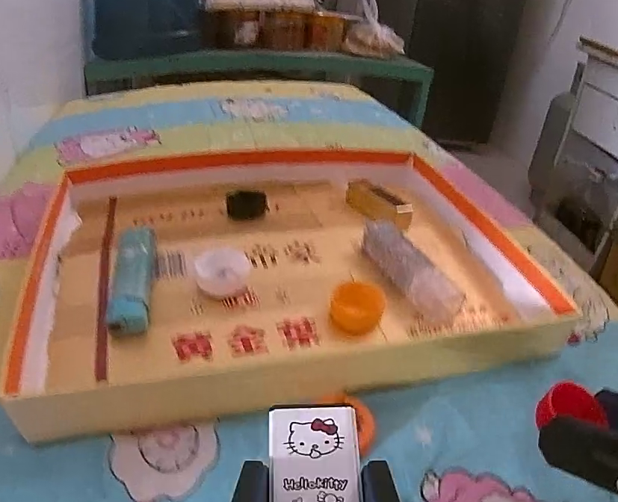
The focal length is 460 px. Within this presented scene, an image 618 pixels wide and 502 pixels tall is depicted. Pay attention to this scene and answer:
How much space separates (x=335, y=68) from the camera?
102.5 centimetres

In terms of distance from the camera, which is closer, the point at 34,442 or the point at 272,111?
the point at 34,442

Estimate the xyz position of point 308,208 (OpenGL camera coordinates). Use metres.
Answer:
(-0.001, 0.033, -0.354)

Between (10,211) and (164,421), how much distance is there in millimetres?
275

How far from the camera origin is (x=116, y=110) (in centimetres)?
58.4

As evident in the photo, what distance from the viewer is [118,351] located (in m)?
0.213

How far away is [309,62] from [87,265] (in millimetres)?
868

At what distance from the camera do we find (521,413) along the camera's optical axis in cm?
20.7

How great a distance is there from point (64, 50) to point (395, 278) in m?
0.731

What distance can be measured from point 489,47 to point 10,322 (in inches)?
90.42

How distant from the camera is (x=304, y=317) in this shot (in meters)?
0.247

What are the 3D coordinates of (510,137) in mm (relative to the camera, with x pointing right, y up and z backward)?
(1057, 659, -2263)

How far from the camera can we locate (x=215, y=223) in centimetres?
32.3

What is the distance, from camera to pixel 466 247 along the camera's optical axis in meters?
0.331

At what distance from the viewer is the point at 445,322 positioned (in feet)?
0.835

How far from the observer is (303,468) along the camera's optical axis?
4.35 inches

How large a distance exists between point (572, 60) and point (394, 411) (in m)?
2.263

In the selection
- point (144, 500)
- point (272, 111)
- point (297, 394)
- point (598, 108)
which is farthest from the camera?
point (598, 108)

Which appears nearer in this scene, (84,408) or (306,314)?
(84,408)

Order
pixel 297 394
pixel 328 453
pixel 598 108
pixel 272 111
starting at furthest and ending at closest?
1. pixel 598 108
2. pixel 272 111
3. pixel 297 394
4. pixel 328 453

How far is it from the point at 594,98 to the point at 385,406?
1.461m

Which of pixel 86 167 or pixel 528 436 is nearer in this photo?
pixel 528 436

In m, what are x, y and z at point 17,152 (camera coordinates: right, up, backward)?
(-0.336, 0.135, -0.454)
